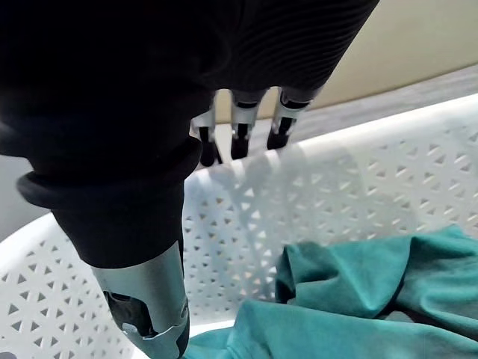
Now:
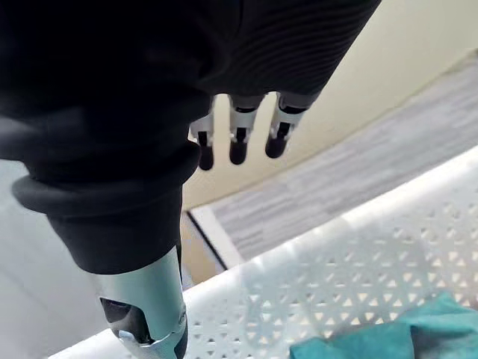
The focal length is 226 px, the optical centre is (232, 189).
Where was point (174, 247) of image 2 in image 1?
on the gripper
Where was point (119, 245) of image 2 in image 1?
on the gripper
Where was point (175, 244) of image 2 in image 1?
on the gripper
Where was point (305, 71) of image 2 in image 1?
on the gripper
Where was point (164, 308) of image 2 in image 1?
on the gripper
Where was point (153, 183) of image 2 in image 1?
on the gripper
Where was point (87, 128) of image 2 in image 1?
on the gripper
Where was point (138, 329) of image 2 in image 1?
on the gripper
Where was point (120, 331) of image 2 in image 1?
on the gripper
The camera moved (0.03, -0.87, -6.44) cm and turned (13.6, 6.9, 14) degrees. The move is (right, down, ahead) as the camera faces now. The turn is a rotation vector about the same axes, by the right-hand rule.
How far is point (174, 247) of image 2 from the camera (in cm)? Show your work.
Same point in image 1: it moves with the camera, so can't triangulate
Depth by eye: about 7.1 cm
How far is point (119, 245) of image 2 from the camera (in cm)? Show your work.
Same point in image 1: it moves with the camera, so can't triangulate
Depth by eye: about 5.9 cm
